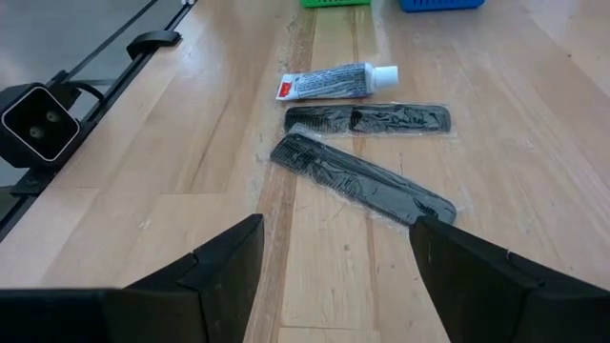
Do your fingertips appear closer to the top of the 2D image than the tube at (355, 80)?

no

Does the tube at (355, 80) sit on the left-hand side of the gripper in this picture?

no

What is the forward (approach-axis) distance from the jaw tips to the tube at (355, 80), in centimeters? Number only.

16.0

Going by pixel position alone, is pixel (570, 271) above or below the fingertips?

below

